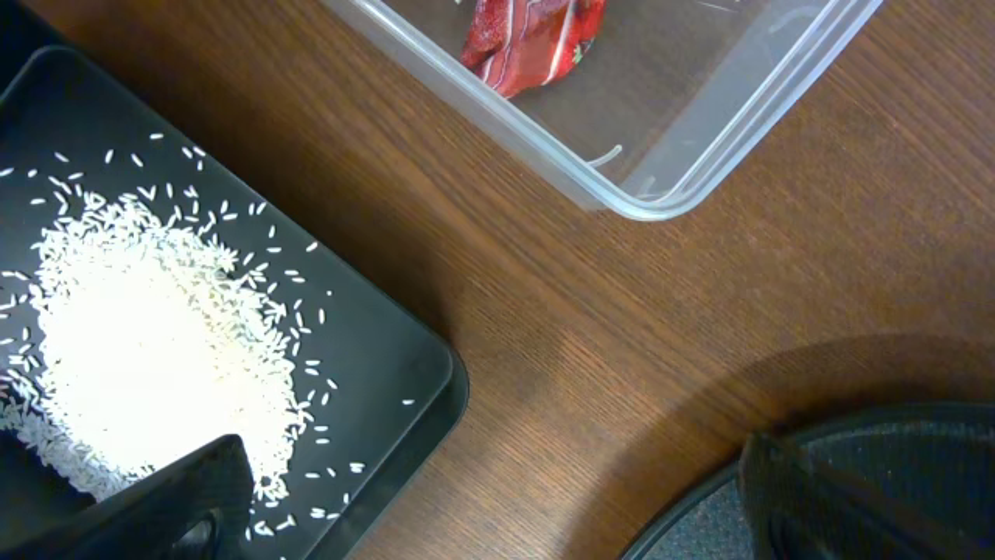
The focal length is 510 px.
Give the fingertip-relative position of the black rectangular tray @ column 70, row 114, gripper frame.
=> left: 202mm, up: 39mm and forward: 175mm
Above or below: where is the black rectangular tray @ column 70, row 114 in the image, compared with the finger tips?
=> above
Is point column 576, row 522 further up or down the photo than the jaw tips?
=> down
